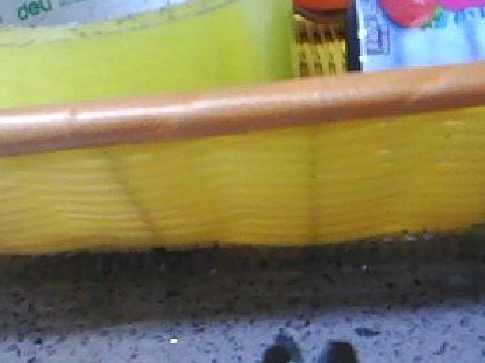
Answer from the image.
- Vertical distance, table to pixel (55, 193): 4.5 centimetres
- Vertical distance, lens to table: 13.4 centimetres
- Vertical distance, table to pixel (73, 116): 6.9 centimetres
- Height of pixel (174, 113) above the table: 6.9 centimetres
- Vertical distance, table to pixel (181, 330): 0.0 centimetres
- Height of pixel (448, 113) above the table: 6.4 centimetres
